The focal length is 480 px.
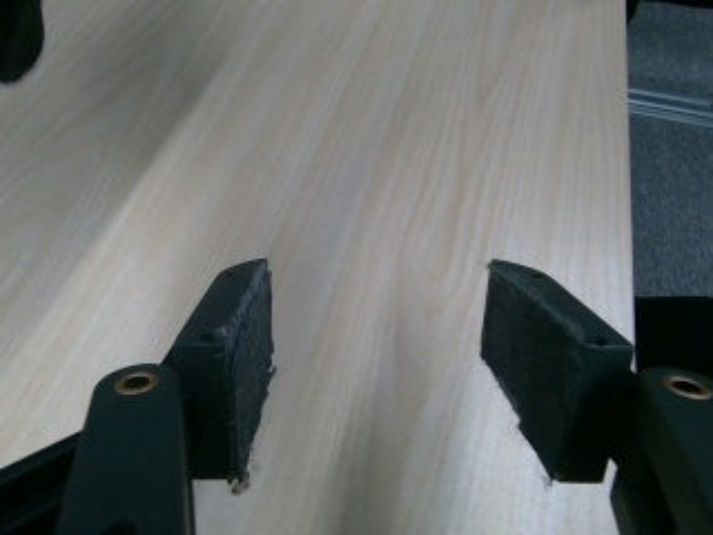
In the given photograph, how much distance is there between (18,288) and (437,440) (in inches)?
6.38

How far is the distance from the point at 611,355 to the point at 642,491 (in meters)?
0.019

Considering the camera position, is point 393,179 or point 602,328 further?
point 393,179

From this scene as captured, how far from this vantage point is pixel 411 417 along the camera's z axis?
154 mm

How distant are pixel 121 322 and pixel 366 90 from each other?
6.15 inches

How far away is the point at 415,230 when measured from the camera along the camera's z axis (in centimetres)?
19.3

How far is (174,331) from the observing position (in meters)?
0.169

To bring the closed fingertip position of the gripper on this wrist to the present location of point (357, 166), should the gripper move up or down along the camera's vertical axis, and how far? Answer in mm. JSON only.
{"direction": "up", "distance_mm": 51}

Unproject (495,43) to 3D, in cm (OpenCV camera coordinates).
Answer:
(7.4, -12.0, 26.0)

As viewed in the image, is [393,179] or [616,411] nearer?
[616,411]

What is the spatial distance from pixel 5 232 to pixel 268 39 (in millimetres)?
163

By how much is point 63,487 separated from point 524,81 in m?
0.251

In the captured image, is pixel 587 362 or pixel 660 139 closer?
pixel 587 362

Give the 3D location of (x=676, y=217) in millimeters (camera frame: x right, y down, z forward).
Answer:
(655, -103, 1014)

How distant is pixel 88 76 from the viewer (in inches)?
9.58

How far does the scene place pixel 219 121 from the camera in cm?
22.6

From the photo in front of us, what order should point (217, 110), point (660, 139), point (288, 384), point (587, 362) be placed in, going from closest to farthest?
point (587, 362)
point (288, 384)
point (217, 110)
point (660, 139)

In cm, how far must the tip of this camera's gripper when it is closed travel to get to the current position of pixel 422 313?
6.4

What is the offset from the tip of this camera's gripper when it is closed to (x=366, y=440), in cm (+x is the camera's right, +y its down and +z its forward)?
(-0.2, 4.7, 3.7)

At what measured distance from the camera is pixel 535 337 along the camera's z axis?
0.086 meters

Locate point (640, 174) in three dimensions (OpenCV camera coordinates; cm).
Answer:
(61.9, -20.2, 107.5)

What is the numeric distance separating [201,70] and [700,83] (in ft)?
4.640

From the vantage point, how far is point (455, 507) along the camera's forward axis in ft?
0.460

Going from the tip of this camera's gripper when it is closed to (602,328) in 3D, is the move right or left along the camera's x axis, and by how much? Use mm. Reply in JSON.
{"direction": "right", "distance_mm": 33}

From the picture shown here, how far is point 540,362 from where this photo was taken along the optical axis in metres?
0.084

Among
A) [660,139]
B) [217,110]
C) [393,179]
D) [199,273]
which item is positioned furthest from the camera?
[660,139]

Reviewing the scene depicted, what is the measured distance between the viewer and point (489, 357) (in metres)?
0.109
